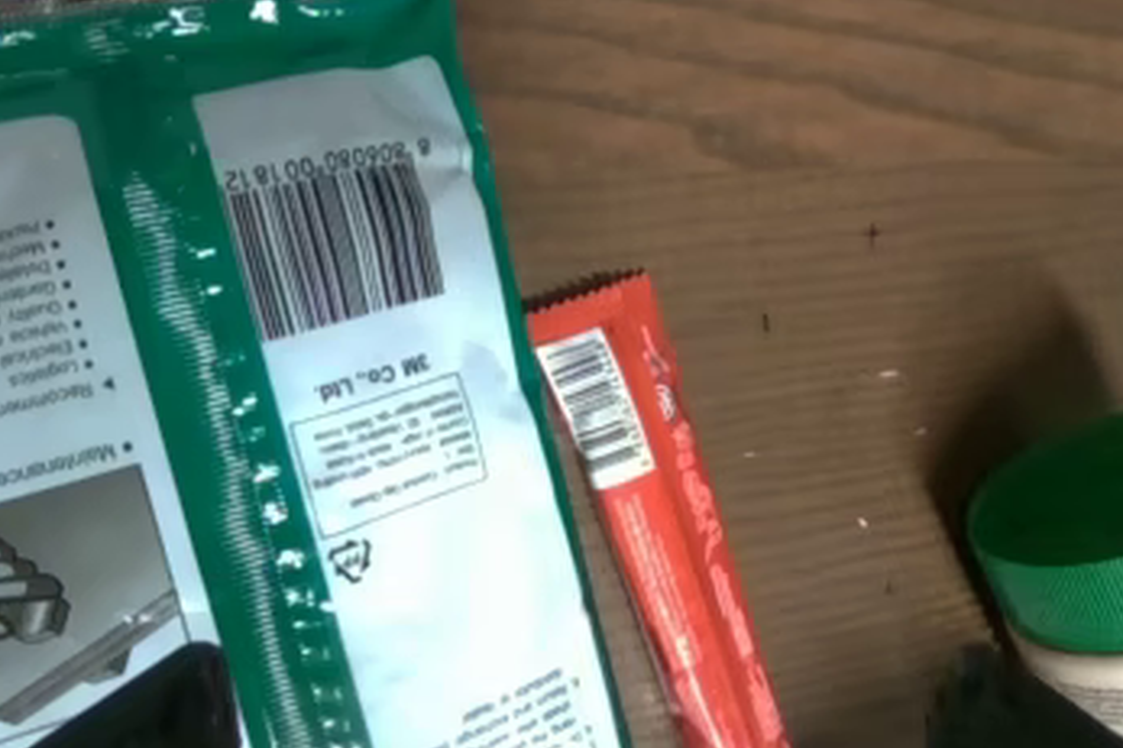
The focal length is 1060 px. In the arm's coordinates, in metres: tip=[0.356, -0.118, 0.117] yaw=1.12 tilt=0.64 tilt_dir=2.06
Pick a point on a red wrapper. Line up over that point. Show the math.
Red wrapper: at (597, 331)
Spot straight below the gripper: (342, 533)
Error right in the picture ~ 0.056 m
Error up in the picture ~ 0.038 m
Picture right, in the arm's axes = (cos(yaw), sin(yaw)) = (cos(1.12), sin(1.12)) = (0.436, 0.900)
Picture up, in the arm's axes = (-sin(yaw), cos(yaw)) = (-0.900, 0.436)
Move = error right * picture right + error up * picture up = 0.056 * (0.436, 0.900) + 0.038 * (-0.900, 0.436) = (-0.010, 0.067) m
Target = tip + move = (0.356, -0.118) + (-0.010, 0.067) = (0.346, -0.051) m
Length of the move = sqrt((-0.010)**2 + 0.067**2) = 0.068 m
Lined up before the move (within 0.02 m)? 0.068 >= 0.02, so no
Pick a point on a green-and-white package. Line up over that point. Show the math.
Green-and-white package: at (79, 234)
Spot straight below the gripper: (342, 533)
Error right in the picture ~ -0.045 m
Error up in the picture ~ 0.052 m
Picture right, in the arm's axes = (cos(yaw), sin(yaw)) = (cos(1.12), sin(1.12)) = (0.436, 0.900)
Picture up, in the arm's axes = (-sin(yaw), cos(yaw)) = (-0.900, 0.436)
Move = error right * picture right + error up * picture up = -0.045 * (0.436, 0.900) + 0.052 * (-0.900, 0.436) = (-0.066, -0.018) m
Target = tip + move = (0.356, -0.118) + (-0.066, -0.018) = (0.290, -0.136) m
Length of the move = sqrt((-0.066)**2 + (-0.018)**2) = 0.068 m
Lined up before the move (within 0.02 m)? 0.068 >= 0.02, so no
